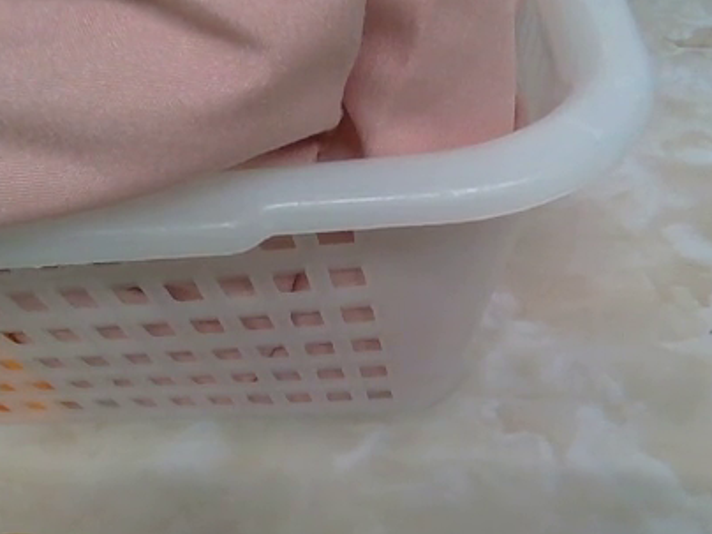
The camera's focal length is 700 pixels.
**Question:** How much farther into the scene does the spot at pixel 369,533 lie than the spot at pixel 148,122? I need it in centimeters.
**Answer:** 8.2cm

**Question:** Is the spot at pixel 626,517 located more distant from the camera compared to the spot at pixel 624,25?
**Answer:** yes

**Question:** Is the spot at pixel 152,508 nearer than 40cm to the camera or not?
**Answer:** yes

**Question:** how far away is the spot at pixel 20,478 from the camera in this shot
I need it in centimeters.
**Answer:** 19.8cm

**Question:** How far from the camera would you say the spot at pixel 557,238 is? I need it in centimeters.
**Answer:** 24.5cm

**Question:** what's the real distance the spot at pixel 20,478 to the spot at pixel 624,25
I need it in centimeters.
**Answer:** 19.2cm

